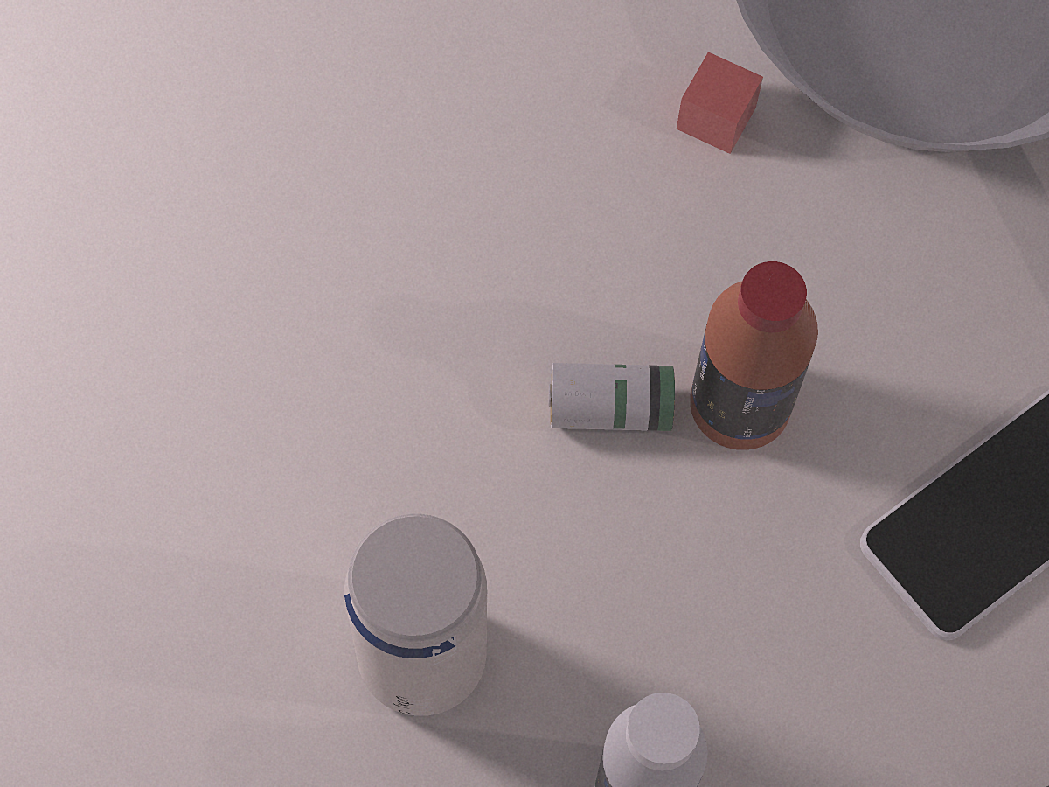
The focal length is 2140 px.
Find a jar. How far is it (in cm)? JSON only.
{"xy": [418, 614], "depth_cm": 91.7}
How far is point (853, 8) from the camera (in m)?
1.183
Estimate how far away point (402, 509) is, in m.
1.070
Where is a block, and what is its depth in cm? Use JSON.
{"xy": [719, 102], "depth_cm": 112.6}
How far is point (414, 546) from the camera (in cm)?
92.8
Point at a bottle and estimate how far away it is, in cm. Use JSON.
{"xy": [753, 358], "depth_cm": 99.3}
